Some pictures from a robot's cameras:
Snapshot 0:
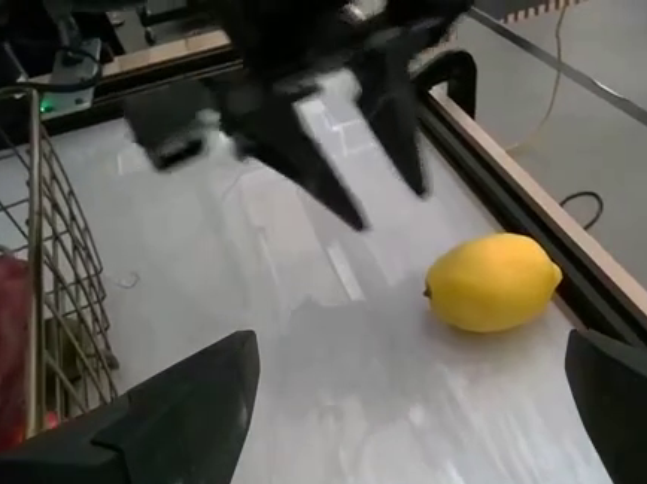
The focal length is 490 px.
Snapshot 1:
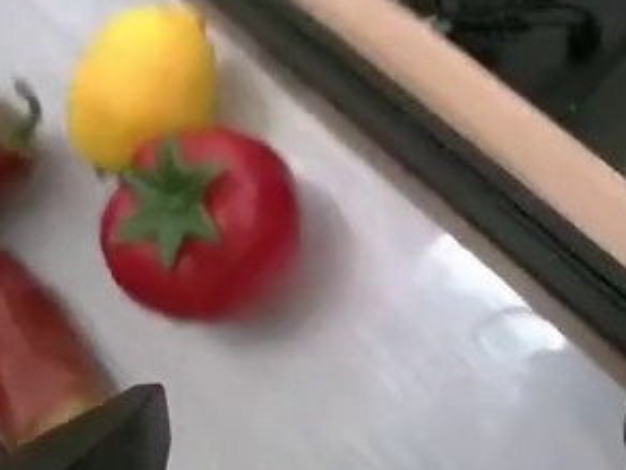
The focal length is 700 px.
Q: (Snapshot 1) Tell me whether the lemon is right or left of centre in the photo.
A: left
